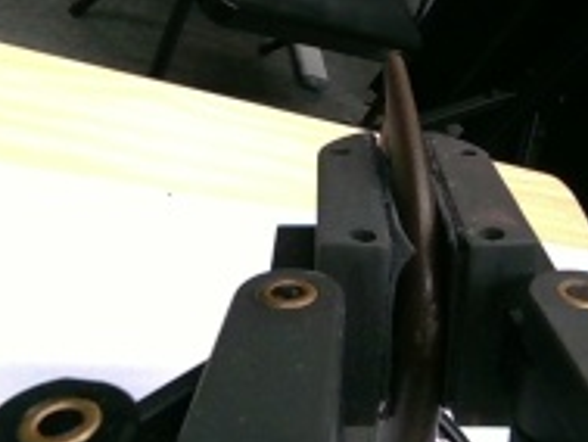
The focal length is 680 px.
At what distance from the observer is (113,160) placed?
35.1cm

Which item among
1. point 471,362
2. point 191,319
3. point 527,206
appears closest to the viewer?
point 471,362

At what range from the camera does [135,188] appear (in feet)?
1.070

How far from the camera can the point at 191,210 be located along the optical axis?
1.102ft

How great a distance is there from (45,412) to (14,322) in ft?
0.707

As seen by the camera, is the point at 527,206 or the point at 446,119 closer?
the point at 527,206

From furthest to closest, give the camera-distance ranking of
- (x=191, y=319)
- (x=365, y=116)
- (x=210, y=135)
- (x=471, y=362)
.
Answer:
1. (x=365, y=116)
2. (x=210, y=135)
3. (x=191, y=319)
4. (x=471, y=362)

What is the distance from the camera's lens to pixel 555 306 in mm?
72

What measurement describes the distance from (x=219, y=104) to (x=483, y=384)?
35.2cm

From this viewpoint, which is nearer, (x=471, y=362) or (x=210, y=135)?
(x=471, y=362)

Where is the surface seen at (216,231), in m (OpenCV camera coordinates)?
(-0.037, 0.005, 0.335)

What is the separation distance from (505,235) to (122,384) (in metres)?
0.215

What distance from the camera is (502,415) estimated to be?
89mm

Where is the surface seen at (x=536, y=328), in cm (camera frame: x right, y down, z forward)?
(2.7, 1.2, 7.3)

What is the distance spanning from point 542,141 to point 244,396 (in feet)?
4.812

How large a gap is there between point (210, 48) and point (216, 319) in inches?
48.41

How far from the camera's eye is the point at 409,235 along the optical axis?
0.303 ft

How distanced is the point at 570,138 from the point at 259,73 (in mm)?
684

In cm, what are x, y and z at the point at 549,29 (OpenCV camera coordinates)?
(51.8, -38.8, 131.1)

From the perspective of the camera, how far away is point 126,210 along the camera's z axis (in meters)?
0.316

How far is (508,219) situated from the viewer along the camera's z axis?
8.9 cm

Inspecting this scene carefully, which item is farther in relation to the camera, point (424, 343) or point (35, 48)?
point (35, 48)

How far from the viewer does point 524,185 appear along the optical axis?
1.792ft
